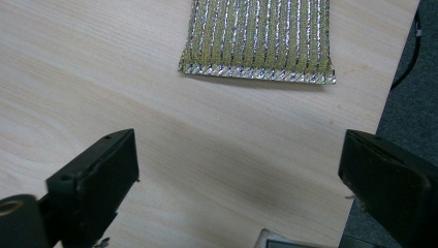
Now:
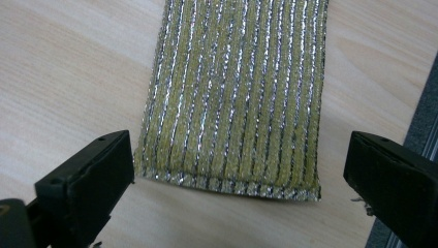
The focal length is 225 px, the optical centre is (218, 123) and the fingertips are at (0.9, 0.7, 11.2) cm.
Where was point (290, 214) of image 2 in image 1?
[312, 101]
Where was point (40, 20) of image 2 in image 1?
out of view
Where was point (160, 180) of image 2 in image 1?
[203, 74]
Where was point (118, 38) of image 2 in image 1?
out of view
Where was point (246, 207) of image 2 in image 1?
[274, 97]
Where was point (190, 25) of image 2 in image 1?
out of view
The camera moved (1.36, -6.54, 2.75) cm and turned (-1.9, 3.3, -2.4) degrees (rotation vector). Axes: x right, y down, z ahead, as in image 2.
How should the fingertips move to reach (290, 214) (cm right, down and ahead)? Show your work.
In image 1: (312, 101)
Lens distortion: small
With the camera's turn undone = (312, 101) rotated by (1.9, -3.3, 2.4) degrees = (298, 98)
Disparity in y = 98 - 214 = -116 px
Pixels from centre = 98 - 123 = -25 px
Depth = (focal length * move down - pixels from centre * move ahead) / disparity = (225 * (-6.54) - (-25) * 2.75) / (-116) = (-1471.5 - (-68.75)) / (-116) = -1402.75 / (-116) = 12.1 cm
Right of the camera = (x - centre x) * depth / focal length = (290 - 218) * 12.1 / 225 = 3.9 cm
Down from the camera = (y - centre y) * depth / focal length = (214 - 123) * 12.1 / 225 = 4.9 cm
From the fingertips = (right, down, depth) - fingertips = (3.9, 4.9, 12.1) - (0.9, 0.7, 11.2) = (3.0, 4.2, 0.9) cm
Is that point where the fingertips would close? no
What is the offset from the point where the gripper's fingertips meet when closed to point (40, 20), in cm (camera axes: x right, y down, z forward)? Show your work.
In image 1: out of view, so can't triangulate
Depth: about 12.5 cm
Right of the camera = (x - centre x) * depth / focal length = (40 - 218) * 12.5 / 225 = -9.9 cm
Down from the camera = (y - centre y) * depth / focal length = (20 - 123) * 12.5 / 225 = -5.7 cm
From the fingertips = (right, down, depth) - fingertips = (-9.9, -5.7, 12.5) - (0.9, 0.7, 11.2) = (-10.8, -6.4, 1.3) cm
Is that point where the fingertips would close? no
